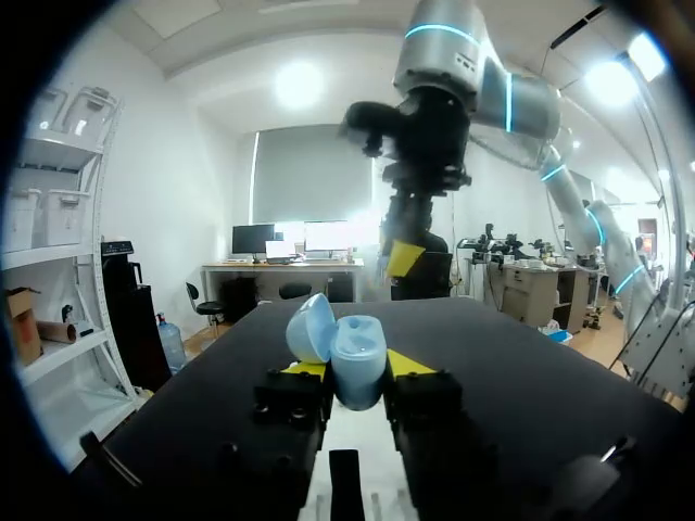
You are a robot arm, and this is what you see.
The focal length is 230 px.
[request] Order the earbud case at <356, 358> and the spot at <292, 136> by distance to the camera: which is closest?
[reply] The earbud case at <356, 358> is nearer.
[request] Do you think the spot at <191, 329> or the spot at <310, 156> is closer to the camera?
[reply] The spot at <191, 329> is closer to the camera.
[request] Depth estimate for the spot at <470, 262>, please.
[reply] About 2.41 m from the camera.
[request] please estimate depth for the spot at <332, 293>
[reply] The camera is 2.22 m from the spot at <332, 293>.
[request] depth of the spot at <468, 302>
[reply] The depth is 0.64 m.
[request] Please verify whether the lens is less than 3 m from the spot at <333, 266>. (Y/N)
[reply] Y
